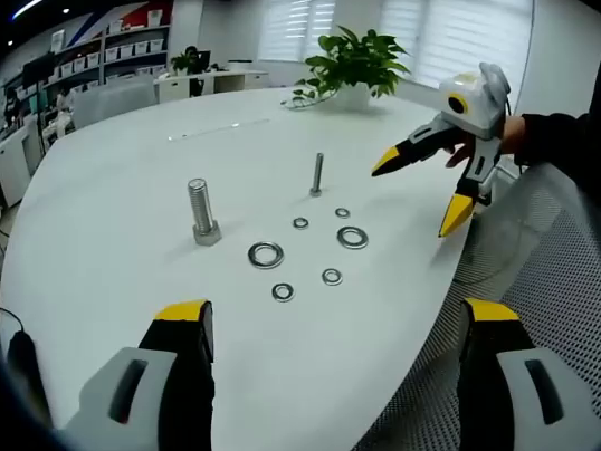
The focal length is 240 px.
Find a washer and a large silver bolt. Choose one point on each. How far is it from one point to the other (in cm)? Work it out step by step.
Washer: at (263, 264), depth ≈ 21.5 cm
Large silver bolt: at (206, 229), depth ≈ 21.3 cm
Offset across the image ≈ 6.8 cm
Depth offset = 21.5 - 21.3 = 0.2 cm
Straight-line distance = sqrt(offset across the image^2 + depth offset^2) = sqrt(6.8^2 + 0.2^2) = 6.8 cm
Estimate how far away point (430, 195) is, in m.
0.384
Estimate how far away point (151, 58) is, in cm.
323.0
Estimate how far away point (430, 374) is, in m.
0.138
